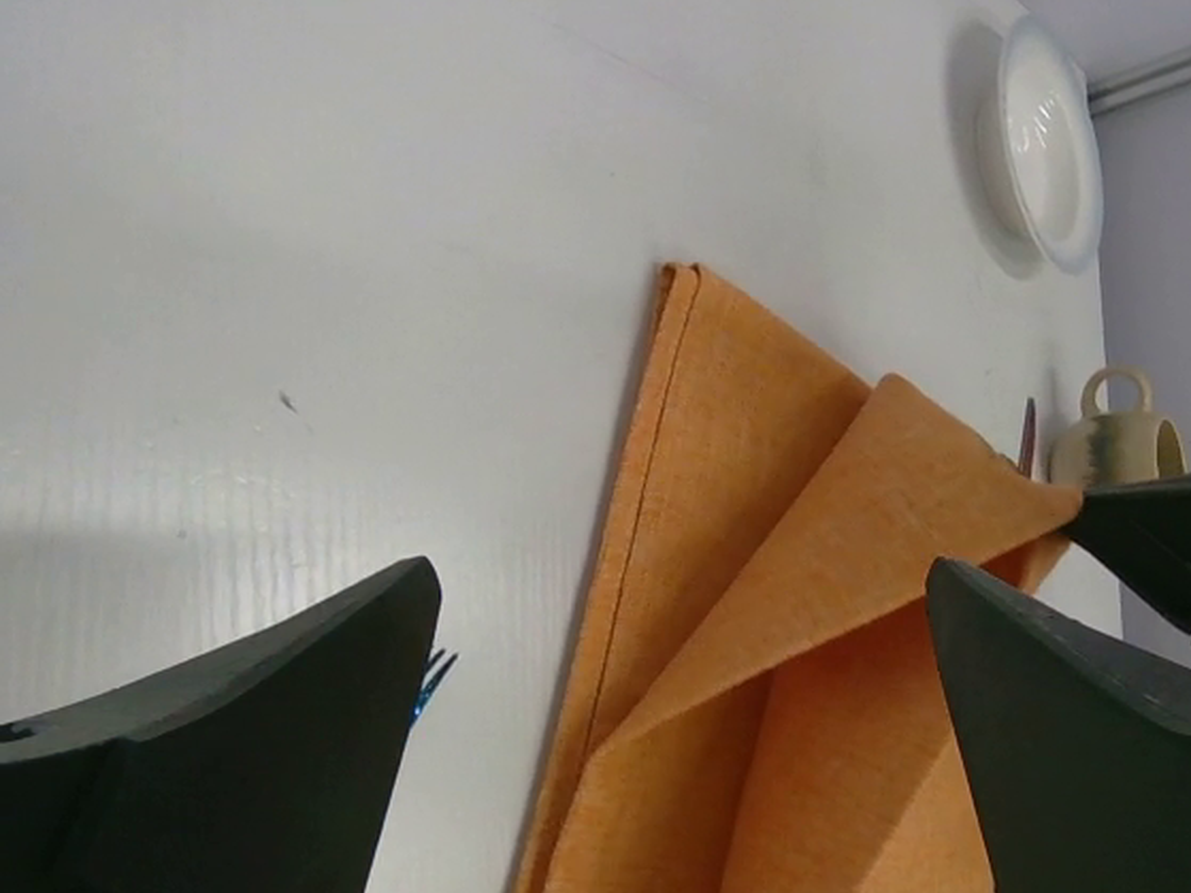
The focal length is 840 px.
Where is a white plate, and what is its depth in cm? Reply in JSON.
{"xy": [1034, 126], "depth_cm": 70.3}
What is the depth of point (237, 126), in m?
0.26
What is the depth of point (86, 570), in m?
0.22
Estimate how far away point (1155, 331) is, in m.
0.86
